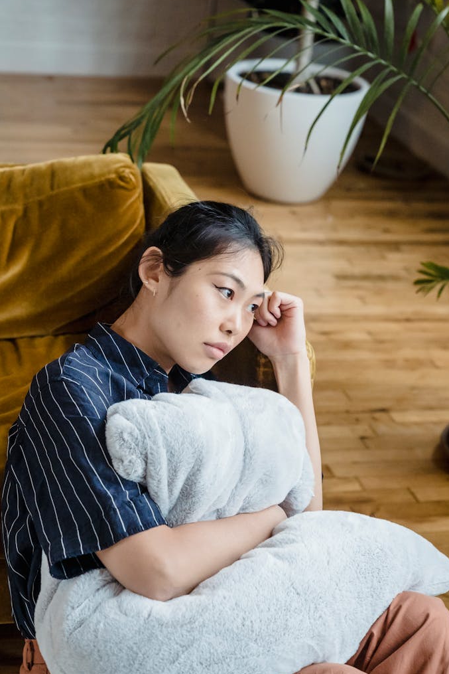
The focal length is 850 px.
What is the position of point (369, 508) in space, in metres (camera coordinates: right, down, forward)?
(0.35, 0.42, 2.06)

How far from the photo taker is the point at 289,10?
13.0ft

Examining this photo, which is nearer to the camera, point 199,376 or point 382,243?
point 199,376

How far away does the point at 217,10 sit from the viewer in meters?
5.21

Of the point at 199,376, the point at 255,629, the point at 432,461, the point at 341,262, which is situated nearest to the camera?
the point at 255,629

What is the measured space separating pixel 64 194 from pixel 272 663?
1.06 metres

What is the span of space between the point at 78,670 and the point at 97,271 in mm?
910

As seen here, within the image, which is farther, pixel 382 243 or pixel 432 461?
pixel 382 243

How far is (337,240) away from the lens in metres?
3.47

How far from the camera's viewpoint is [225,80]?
4074 millimetres

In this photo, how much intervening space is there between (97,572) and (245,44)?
4554 millimetres

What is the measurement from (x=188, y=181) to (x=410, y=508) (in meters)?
2.16

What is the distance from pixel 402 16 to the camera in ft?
15.1

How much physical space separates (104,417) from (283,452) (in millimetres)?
247

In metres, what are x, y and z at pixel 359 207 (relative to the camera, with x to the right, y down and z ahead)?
(0.61, -0.58, 3.82)

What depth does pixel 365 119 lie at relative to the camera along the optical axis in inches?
187

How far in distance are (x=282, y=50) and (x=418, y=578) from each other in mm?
4016

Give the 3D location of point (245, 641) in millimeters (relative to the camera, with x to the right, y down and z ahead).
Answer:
(25, 362, 1009)

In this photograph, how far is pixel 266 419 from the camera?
1155 mm

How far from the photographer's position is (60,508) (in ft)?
3.42

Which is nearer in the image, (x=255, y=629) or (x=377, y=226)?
(x=255, y=629)

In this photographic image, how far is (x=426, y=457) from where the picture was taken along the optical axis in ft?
7.53

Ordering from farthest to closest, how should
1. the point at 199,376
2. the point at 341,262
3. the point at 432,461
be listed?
1. the point at 341,262
2. the point at 432,461
3. the point at 199,376
